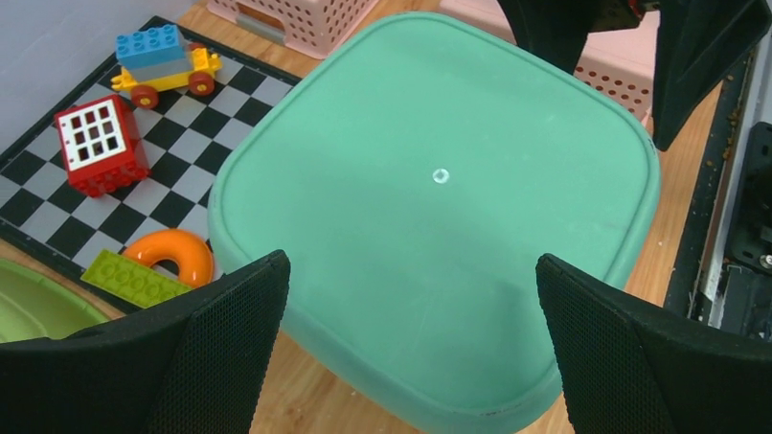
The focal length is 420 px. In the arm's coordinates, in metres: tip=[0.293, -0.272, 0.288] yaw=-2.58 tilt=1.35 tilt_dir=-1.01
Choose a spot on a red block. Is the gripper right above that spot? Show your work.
Red block: pixel (100, 139)
Spot straight below the gripper: (412, 275)
Gap right in the image ≈ -0.333 m
Gap up in the image ≈ 0.200 m
Image right, in the arm's axes = (cos(yaw), sin(yaw)) = (cos(-2.58), sin(-2.58)) = (-0.846, -0.533)
Image up, in the arm's axes = (-sin(yaw), cos(yaw)) = (0.533, -0.846)
Move = gap right × image right + gap up × image up = -0.333 × (-0.846, -0.533) + 0.200 × (0.533, -0.846) = (0.388, 0.008) m
New position = tip + move = (0.293, -0.272) + (0.388, 0.008) = (0.681, -0.264) m
Length of the move = √(0.388² + 0.008²) = 0.388 m
Lined up (within 0.02 m)? 0.388 ≥ 0.02, so no
